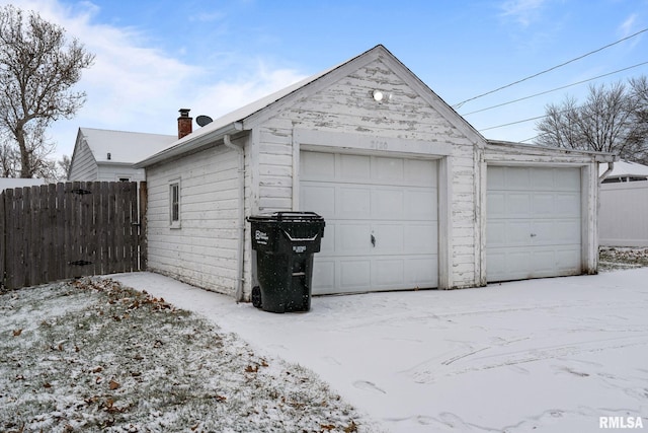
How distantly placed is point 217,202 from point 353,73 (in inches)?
125

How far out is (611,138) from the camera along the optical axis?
36844 millimetres

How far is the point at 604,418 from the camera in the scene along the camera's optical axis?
10.4 feet

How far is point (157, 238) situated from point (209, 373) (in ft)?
24.1

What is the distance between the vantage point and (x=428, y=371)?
13.5 feet

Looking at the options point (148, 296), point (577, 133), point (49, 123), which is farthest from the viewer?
point (577, 133)

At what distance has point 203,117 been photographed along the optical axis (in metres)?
15.8

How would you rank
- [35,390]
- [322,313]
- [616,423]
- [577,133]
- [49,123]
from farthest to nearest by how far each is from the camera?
[577,133] > [49,123] > [322,313] > [35,390] > [616,423]

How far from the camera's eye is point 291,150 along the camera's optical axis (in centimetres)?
728

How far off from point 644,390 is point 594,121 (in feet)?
132

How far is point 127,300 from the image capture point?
23.9 feet

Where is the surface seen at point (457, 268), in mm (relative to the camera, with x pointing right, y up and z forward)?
(2448, -950, 8727)

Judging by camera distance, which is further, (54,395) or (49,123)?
(49,123)

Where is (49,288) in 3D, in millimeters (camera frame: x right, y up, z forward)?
(-5272, -1379, 9102)

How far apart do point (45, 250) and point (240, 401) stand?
322 inches

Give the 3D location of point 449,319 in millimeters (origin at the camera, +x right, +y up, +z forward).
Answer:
(1596, -1318, 6059)

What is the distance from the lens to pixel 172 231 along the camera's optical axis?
1008 centimetres

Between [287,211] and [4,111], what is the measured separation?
23194mm

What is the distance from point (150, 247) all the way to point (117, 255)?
73 cm

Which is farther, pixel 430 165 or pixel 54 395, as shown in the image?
pixel 430 165

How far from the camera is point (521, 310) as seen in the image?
660cm

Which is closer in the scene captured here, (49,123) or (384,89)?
(384,89)

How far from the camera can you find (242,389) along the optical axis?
146 inches
